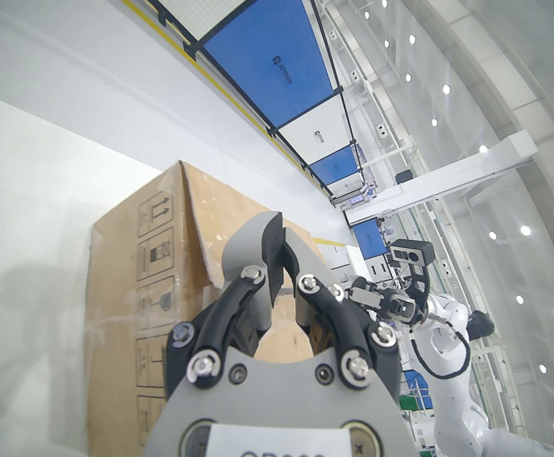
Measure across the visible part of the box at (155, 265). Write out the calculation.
Physical size ≈ 22.9 cm
Edges: (87, 397), (204, 173)
Size in pixels = √((204 − 87)² + (397 − 173)²) = 253 px
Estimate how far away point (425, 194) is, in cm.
547.7
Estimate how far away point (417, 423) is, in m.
4.44
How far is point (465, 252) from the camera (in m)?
5.74
